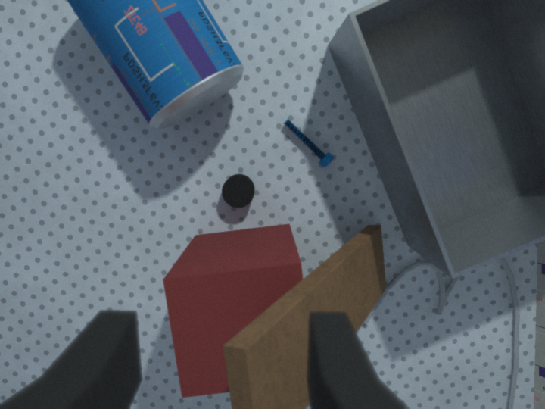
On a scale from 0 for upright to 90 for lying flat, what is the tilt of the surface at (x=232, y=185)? 90°
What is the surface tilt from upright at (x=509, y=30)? 0°
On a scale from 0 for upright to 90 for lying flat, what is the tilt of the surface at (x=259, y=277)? 90°
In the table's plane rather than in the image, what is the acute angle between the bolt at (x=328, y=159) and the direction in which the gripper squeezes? 43°
